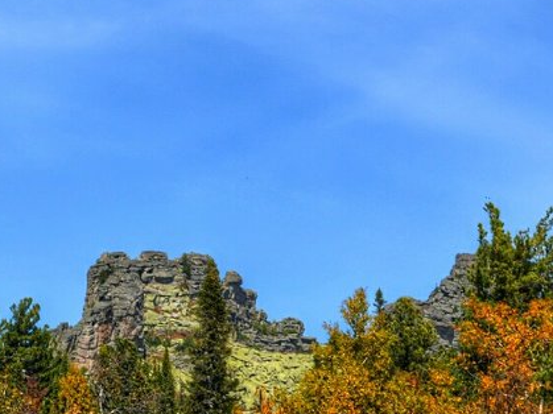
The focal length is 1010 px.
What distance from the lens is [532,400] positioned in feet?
104

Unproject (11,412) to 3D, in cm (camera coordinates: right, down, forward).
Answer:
(-977, 755, 3608)

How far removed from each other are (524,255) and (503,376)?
8668 mm

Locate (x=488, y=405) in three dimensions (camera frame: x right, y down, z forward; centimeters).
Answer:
(718, 675, 3396)

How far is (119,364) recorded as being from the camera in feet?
196

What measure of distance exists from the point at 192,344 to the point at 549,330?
92.8 ft

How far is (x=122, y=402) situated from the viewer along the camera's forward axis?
50207 millimetres

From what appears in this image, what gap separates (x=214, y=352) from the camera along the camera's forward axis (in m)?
52.0

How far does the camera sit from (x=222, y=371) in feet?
171

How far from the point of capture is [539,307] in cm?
3692

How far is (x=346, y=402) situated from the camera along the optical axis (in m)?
32.9

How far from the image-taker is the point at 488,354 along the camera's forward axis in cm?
3776

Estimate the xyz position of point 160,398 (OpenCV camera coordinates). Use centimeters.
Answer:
(-678, 1121, 5762)

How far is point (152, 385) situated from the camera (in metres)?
65.6
